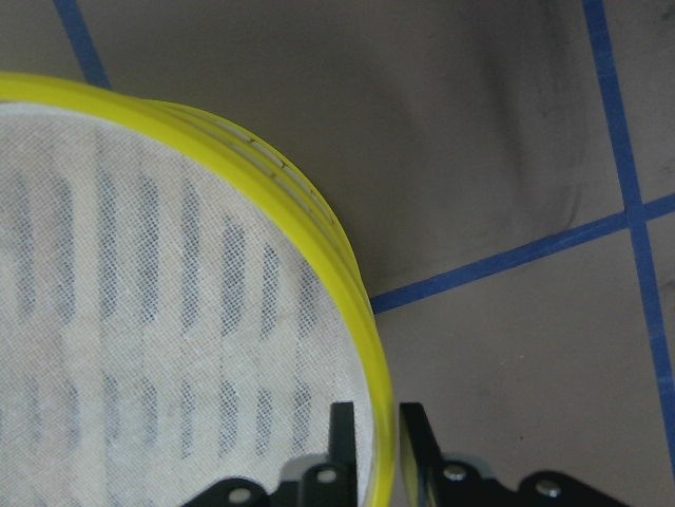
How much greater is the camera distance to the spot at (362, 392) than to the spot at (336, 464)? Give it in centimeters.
About 4.3 cm
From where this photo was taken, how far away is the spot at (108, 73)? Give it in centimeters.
About 22.9 cm
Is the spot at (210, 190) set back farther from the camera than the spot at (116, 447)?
No
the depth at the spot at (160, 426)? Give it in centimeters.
About 17.6 cm
